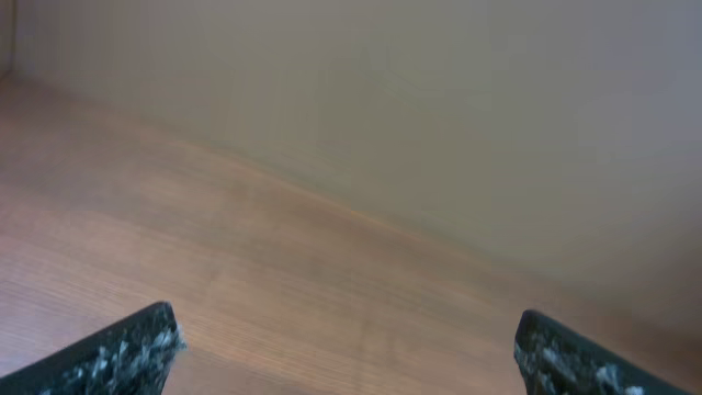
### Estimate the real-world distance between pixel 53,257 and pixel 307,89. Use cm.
approximately 37.0 centimeters

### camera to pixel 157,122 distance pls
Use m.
approximately 0.576 meters

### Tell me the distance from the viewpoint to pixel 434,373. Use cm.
approximately 40.4 centimeters

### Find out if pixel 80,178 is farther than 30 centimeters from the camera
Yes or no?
yes

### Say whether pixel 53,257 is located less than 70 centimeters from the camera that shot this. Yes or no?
yes

